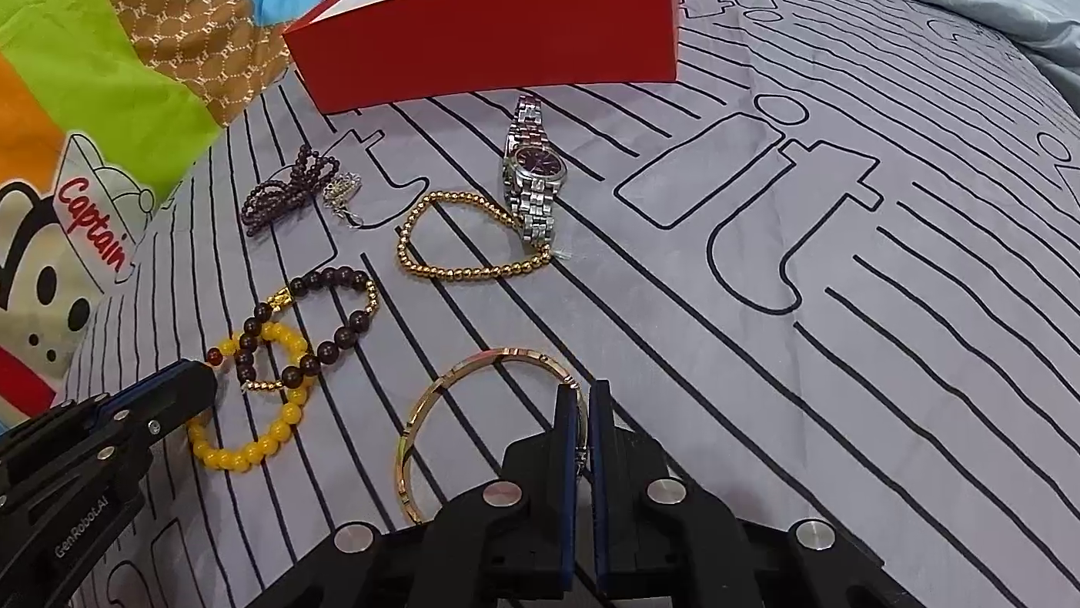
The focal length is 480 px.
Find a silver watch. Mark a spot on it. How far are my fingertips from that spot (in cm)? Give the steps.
Where the fingertips would meet: at (588, 414), depth ≈ 12.9 cm
Silver watch: at (533, 172), depth ≈ 18.4 cm
Ahead = object depth - fingertip depth = 18.4 - 12.9 = 5.5 cm
Right of the fingertips ≈ -2.1 cm
Down from the fingertips ≈ -8.0 cm
Straight-line distance = √(ahead² + right² + down²) = √(5.5² + (-2.1)² + (-8.0)²) = 9.9 cm
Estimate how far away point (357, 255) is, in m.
0.18
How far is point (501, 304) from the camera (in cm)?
15.8
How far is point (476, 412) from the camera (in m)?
0.14
